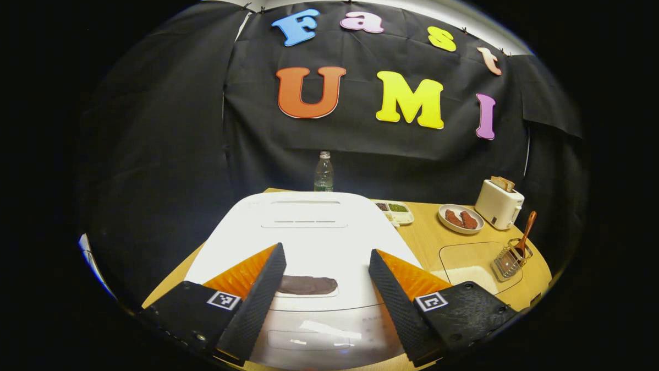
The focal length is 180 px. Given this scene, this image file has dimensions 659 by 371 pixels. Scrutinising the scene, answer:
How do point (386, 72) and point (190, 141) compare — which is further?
point (386, 72)

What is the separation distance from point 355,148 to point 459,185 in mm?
582

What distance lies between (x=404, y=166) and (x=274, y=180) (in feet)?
1.949

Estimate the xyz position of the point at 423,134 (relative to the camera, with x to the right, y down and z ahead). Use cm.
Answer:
(41.2, -26.0, 66.6)

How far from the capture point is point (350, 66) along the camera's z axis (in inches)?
23.45

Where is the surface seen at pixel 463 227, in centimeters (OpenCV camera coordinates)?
(43.5, 15.5, 43.2)

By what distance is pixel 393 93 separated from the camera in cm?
62.3

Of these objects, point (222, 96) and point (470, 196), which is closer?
point (222, 96)

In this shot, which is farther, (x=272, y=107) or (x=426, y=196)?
(x=426, y=196)

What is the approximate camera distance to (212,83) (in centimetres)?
53.1

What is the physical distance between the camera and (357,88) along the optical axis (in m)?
0.630

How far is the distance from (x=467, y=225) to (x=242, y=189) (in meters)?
0.982

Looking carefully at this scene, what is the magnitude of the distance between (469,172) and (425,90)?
0.508 m

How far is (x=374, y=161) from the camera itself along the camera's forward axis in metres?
0.721

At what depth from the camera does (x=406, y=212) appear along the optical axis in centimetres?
54.6

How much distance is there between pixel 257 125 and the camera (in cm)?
70.2

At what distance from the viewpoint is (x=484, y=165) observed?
64.8 cm

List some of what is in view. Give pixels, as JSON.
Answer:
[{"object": "white rice cooker", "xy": [308, 239]}, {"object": "chopstick holder", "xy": [510, 260]}, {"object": "wooden spoon", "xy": [525, 233]}, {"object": "dark button", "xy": [307, 285]}]
